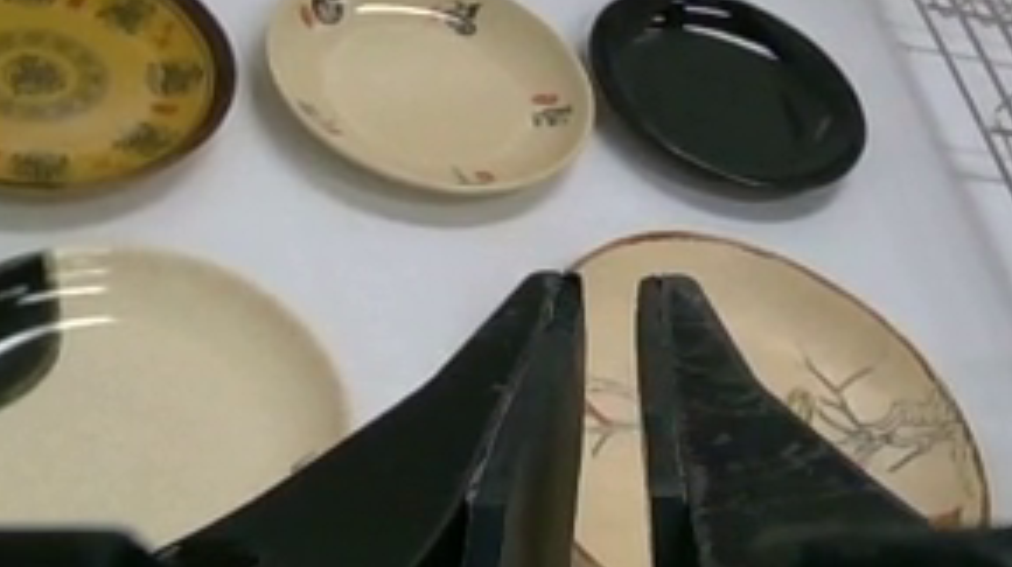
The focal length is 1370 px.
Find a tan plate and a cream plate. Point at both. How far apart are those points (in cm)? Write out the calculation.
Tan plate: at (425, 75), depth: about 63.4 cm
Cream plate: at (138, 390), depth: about 46.0 cm
Difference in the image plane: about 13.3 cm
Depth difference = 63.4 - 46.0 = 17.4 cm
Distance = sqrt(difference in the image plane^2 + depth difference^2) = sqrt(13.3^2 + 17.4^2) = 21.9 cm
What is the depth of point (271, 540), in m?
0.076
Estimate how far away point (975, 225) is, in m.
0.710
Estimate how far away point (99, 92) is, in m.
0.553
